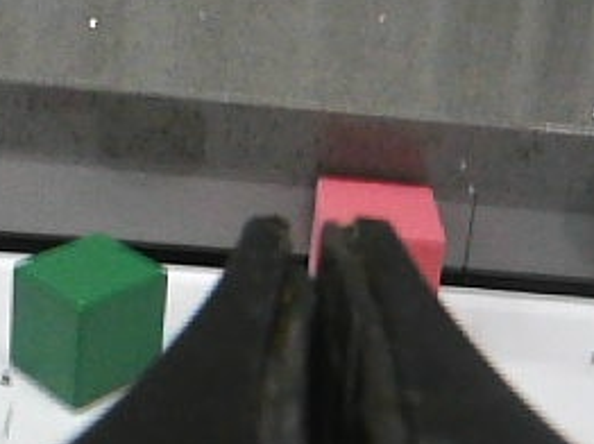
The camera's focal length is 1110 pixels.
What's the distance to the spot at 105,356 from the camera position? (in inches) Number only.
19.3
What's the camera depth reading for the spot at 429,254? (in inches) Number only.
20.7
How far back from the lens is the spot at 275,166? (in inches) Number only.
23.1
In this photo, does the spot at 366,200 lie less than 40 inches from the point the shot was taken from? Write 1 for yes and 0 for no.
1
How far away does the spot at 302,71 sit from the point where this was shot? (in inches) Number only.
24.5
Distance from the spot at 429,254 to the spot at 302,71? (in inches) Number only.
5.9
